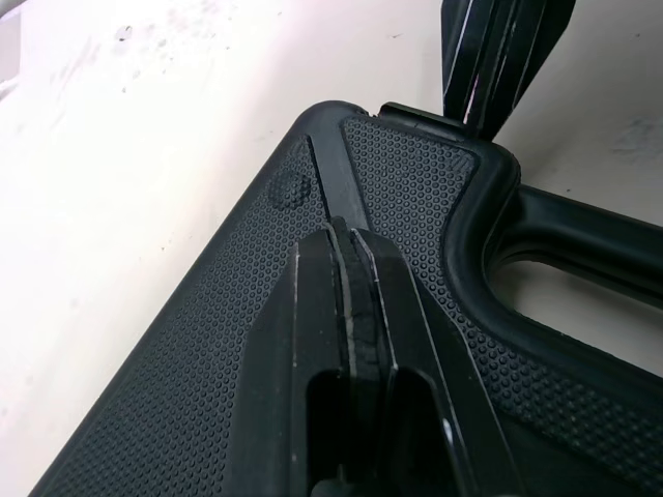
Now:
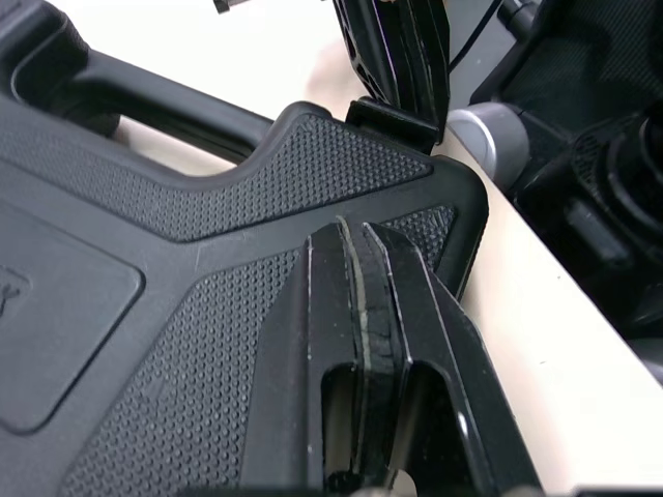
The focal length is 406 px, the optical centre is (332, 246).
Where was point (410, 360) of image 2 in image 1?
on the gripper
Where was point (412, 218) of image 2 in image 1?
moved
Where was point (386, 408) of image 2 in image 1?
on the gripper
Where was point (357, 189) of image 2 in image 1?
moved
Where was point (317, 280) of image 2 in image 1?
on the gripper
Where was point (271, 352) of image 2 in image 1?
on the gripper
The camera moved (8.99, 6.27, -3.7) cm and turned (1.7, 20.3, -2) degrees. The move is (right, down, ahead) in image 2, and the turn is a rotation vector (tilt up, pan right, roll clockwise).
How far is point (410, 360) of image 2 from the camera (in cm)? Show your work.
Same point in image 1: it moves with the camera, so can't triangulate
Estimated depth ≈ 5.5 cm
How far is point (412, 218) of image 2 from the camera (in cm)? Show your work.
Same point in image 1: it moved, so can't triangulate
Estimated depth ≈ 10.8 cm
